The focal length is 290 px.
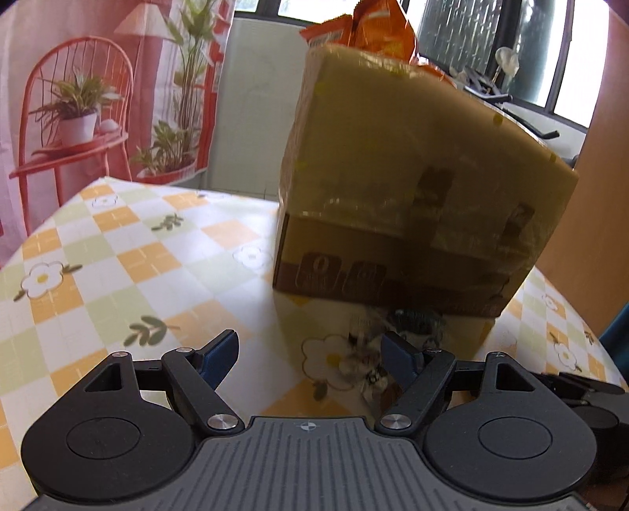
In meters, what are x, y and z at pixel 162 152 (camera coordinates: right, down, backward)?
(-0.539, -0.409, -0.908)

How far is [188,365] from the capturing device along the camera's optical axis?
3.31 inches

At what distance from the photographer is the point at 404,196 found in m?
0.201

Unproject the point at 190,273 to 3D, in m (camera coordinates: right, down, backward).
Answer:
(-0.109, 0.008, -0.248)

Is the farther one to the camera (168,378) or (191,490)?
(168,378)

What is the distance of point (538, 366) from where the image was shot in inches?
9.45

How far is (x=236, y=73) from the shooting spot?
1.093 metres

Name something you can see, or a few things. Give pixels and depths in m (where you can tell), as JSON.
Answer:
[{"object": "printed backdrop", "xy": [79, 98]}, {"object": "orange snack bag", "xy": [369, 28], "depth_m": 0.162}]

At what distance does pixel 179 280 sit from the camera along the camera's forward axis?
23.6cm

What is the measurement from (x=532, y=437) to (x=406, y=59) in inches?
8.61

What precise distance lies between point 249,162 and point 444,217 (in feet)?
4.299

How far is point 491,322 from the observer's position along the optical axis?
28.8 cm

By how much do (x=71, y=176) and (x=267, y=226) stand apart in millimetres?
686

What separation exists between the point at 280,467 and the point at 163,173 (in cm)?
112.8

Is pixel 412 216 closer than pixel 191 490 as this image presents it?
No

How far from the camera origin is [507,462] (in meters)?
0.039

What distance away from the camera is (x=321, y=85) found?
0.156 m

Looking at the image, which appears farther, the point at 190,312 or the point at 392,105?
the point at 190,312
